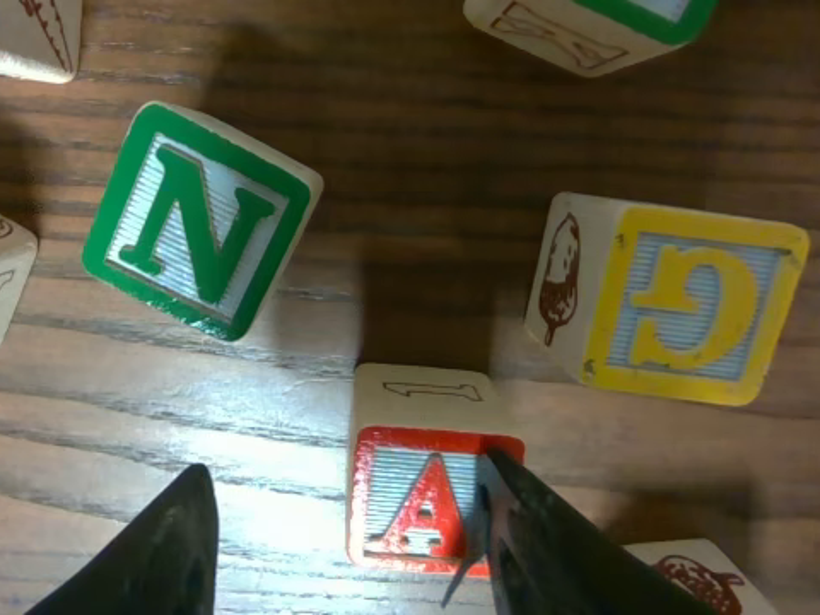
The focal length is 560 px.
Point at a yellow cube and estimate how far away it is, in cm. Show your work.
Pixel: (665, 282)
Opposite edges: (651, 393), (678, 209)
Size in the image = sqrt((678 - 651)^2 + (393 - 209)^2) = 186 px
Physical size ≈ 3.0 cm
Distance from the camera = focal length * physical size / size in the image = 560 * 3.0 / 186 = 9.0 cm
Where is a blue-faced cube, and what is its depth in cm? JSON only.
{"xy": [7, 36], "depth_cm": 8.7}
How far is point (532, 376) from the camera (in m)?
0.123
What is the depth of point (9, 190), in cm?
11.7
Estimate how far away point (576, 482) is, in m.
0.129
